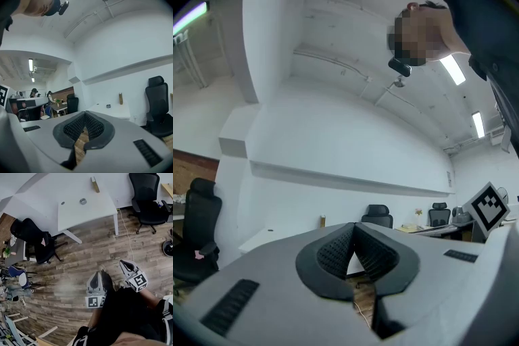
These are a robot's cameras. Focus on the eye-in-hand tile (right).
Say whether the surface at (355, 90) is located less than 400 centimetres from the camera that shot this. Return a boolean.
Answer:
true
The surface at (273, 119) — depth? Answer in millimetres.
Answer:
about 1089 millimetres
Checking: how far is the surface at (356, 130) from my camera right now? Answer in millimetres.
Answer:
about 1524 millimetres
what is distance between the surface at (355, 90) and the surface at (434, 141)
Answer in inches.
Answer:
about 122.2 inches
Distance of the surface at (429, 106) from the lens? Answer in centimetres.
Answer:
about 172.7 centimetres
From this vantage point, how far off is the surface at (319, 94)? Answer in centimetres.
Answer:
about 142.9 centimetres
